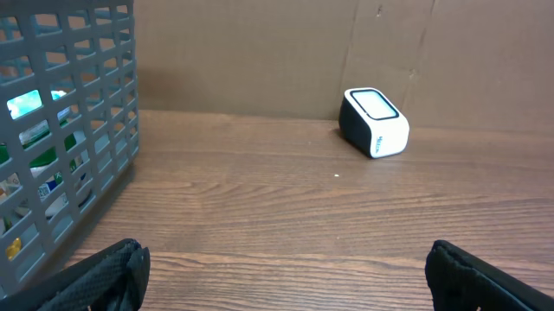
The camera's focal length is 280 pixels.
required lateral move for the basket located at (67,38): left
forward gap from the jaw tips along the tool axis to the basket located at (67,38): 157 mm
